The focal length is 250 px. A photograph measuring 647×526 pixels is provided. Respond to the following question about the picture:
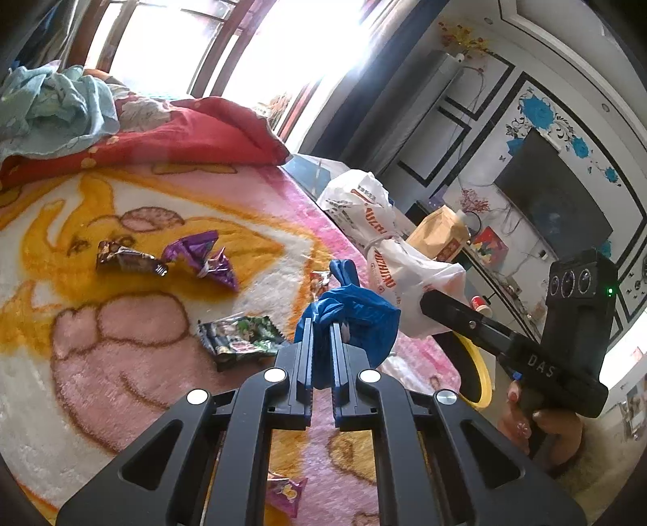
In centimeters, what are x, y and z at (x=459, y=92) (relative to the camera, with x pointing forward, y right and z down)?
(171.9, 135.9, -171.4)

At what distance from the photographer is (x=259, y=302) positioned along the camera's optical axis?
24.4 cm

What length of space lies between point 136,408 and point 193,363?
6.2 centimetres

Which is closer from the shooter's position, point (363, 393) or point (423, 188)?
point (363, 393)

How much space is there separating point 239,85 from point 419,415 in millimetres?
2759

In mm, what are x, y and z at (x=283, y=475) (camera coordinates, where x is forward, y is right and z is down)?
(133, -28, 154)

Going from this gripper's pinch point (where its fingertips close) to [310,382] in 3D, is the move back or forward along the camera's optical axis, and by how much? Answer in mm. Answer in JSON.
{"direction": "back", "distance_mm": 55}

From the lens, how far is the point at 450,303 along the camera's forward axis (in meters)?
0.15

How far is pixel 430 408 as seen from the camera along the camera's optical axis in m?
0.07

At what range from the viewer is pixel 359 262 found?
1.341 feet

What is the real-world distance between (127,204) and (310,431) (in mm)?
310

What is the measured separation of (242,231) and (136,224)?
0.452 feet

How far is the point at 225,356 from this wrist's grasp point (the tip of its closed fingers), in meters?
0.09

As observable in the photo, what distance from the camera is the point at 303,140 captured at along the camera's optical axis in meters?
1.68

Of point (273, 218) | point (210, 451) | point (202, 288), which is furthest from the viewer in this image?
point (273, 218)

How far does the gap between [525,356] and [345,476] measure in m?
0.17

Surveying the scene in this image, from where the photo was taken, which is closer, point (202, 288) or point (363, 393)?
point (363, 393)

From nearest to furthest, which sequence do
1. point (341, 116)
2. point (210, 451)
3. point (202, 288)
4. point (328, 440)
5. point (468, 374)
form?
point (210, 451) → point (328, 440) → point (202, 288) → point (468, 374) → point (341, 116)

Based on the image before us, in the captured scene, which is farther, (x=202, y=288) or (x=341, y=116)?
(x=341, y=116)

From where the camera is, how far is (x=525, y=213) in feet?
5.32

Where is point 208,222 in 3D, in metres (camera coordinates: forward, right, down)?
(0.283, -0.142, -0.054)

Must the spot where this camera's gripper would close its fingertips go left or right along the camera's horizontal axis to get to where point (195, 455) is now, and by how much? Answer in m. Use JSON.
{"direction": "left", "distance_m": 0.033}

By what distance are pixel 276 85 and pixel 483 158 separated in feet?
7.27

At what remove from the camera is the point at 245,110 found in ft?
1.42

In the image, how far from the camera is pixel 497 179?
67.59 inches

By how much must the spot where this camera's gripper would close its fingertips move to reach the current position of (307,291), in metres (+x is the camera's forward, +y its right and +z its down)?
(0.164, -0.018, -0.005)

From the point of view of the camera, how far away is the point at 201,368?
0.17m
